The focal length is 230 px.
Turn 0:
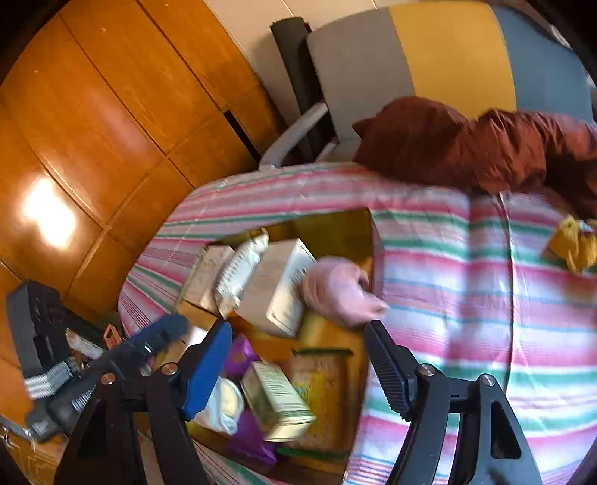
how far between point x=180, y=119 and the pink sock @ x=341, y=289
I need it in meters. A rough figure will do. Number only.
1.05

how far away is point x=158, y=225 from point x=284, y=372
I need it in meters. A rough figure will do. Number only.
0.88

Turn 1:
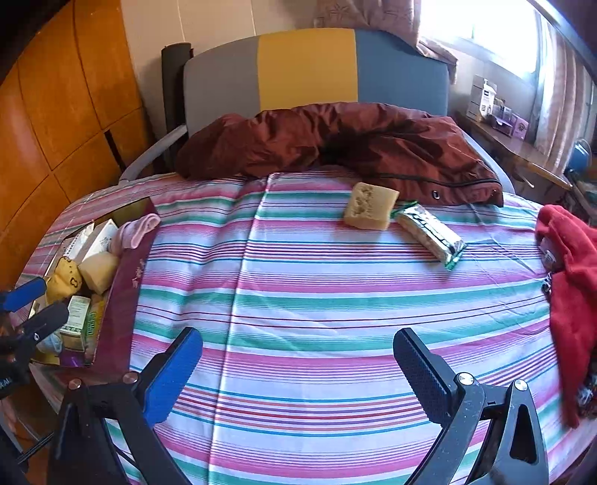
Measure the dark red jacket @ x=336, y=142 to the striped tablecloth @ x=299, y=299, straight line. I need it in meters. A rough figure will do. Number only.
0.28

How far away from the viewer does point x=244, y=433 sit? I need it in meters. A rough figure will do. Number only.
0.14

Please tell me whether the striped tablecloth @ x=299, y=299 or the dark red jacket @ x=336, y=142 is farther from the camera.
dark red jacket

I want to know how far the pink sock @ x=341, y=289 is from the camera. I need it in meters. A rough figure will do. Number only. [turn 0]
0.18

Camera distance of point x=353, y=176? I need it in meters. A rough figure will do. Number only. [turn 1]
0.36

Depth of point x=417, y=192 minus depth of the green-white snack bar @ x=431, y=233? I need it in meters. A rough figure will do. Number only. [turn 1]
0.05

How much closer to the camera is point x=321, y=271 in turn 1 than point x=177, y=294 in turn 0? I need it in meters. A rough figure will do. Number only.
0.17

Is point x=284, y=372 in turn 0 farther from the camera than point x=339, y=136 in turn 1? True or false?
false

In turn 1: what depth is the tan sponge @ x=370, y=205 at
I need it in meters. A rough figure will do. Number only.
0.27

